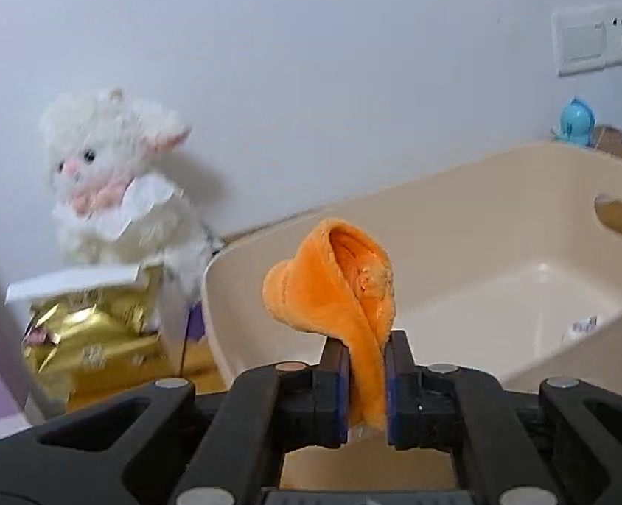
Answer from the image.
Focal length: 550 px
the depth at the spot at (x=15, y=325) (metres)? Approximately 0.635 m.
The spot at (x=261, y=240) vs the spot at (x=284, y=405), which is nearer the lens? The spot at (x=284, y=405) is nearer the lens.
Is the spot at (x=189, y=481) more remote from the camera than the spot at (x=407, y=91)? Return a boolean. false
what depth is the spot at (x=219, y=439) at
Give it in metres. Depth: 0.079 m.
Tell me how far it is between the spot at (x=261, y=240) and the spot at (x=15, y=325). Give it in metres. roughly 0.446 m
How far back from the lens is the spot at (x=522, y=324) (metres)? 0.406 m.
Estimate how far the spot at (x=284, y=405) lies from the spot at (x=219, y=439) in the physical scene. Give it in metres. approx 0.028 m
